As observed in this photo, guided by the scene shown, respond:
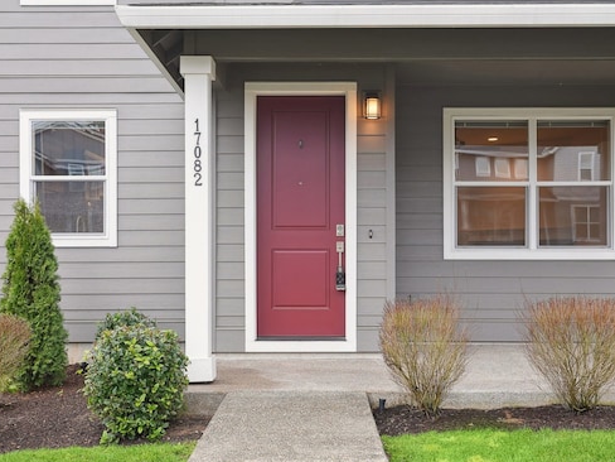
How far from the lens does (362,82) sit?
5513mm

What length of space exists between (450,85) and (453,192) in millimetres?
1065

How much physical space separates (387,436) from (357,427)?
0.93 ft

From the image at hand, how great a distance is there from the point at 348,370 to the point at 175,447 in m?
1.74

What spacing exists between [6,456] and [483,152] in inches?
192

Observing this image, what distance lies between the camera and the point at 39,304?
473 cm

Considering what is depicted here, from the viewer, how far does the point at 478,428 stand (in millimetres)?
3687

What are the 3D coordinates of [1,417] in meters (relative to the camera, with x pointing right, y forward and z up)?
(-2.07, 4.12, -1.26)

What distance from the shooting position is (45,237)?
486 centimetres

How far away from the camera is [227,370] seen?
483cm

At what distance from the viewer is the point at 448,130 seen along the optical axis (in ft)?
19.9

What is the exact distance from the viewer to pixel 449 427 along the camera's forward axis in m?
3.74

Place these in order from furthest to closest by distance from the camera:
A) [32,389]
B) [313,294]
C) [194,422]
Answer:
1. [313,294]
2. [32,389]
3. [194,422]

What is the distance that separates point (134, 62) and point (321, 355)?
3312mm

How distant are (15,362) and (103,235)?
84.2 inches

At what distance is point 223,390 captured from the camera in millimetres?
4207

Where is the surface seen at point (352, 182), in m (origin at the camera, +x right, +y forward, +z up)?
(0.40, 5.47, 0.43)

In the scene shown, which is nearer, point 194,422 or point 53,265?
point 194,422

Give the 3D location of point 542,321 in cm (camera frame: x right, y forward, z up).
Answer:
(148, 383, -57)

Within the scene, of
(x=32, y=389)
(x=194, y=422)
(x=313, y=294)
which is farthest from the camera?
(x=313, y=294)

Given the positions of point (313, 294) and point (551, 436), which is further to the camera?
point (313, 294)

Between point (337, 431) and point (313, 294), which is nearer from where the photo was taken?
point (337, 431)

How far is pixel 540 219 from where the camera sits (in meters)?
6.10
